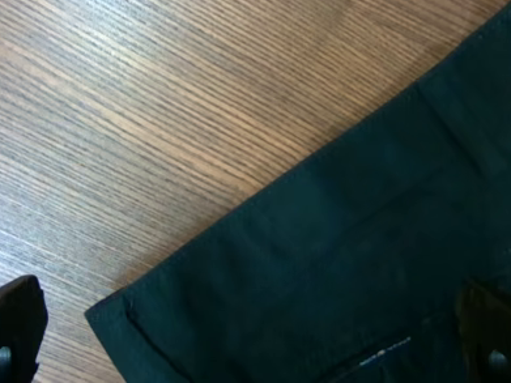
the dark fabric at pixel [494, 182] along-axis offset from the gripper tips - 9.4 cm.
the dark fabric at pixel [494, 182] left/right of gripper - Right.
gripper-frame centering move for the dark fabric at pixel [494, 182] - 11.0 cm right, 2.6 cm down.
